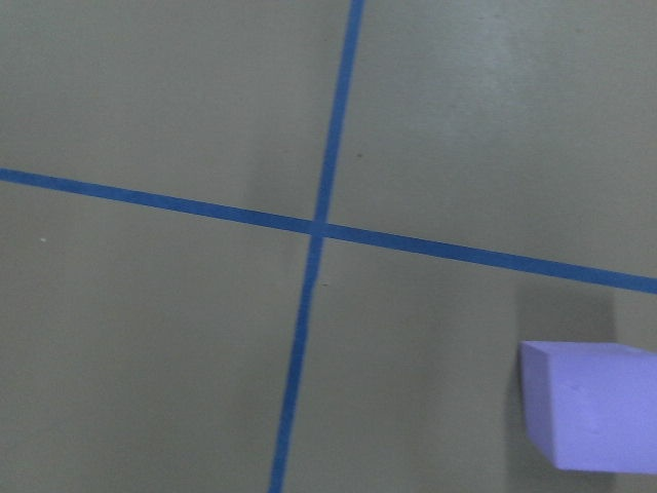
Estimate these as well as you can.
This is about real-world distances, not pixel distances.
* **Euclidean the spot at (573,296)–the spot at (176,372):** 28.2 cm.
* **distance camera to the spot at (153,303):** 35.5 cm.
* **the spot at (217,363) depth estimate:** 34.4 cm.
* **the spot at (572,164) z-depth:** 32.0 cm.
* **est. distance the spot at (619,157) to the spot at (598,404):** 16.6 cm.
